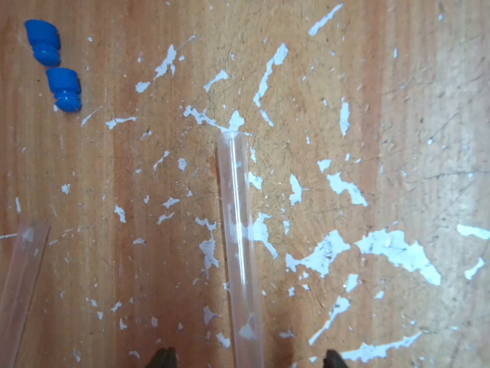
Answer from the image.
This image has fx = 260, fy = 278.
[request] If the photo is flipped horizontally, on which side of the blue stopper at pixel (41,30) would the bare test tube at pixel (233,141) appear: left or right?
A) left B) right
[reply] A
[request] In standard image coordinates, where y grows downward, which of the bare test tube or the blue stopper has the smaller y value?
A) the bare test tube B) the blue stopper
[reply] B
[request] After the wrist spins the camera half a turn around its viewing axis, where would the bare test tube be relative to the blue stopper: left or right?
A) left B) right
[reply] A
